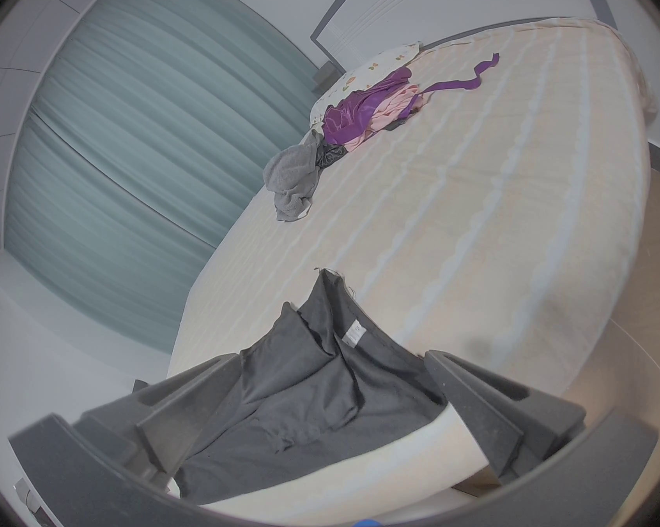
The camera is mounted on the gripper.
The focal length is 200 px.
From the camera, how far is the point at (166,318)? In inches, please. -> Approximately 68.7in.
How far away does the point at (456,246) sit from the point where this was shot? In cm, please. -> Estimated at 17.6cm.
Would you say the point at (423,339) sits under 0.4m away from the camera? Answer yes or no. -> yes
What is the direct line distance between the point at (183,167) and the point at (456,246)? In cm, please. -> About 177.7cm, straight-line.
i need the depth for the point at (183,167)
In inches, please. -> It's 48.3in away.
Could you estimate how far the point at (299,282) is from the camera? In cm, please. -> Roughly 33.9cm from the viewpoint.
